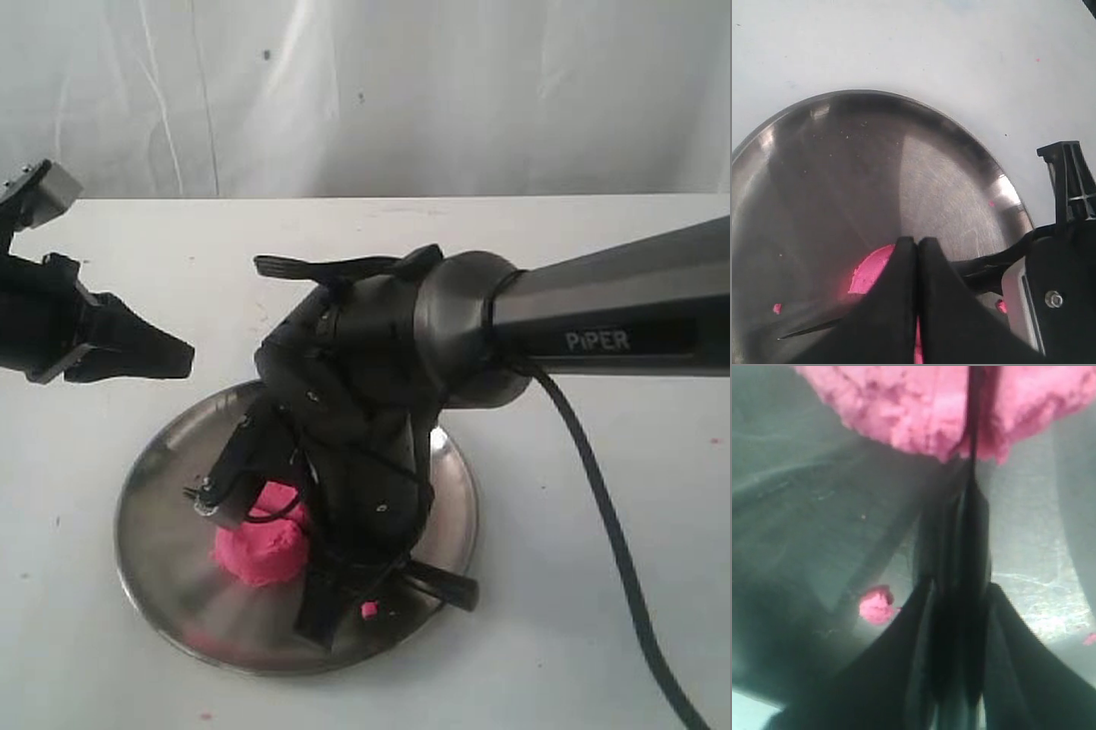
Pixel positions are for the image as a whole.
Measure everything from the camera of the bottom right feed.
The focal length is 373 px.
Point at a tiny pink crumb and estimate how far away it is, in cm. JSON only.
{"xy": [878, 605], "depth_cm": 11.6}
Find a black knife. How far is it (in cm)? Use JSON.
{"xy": [972, 518], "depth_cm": 10.5}
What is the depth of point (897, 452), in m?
0.098
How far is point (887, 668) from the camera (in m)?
0.073
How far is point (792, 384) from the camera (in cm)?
8.8
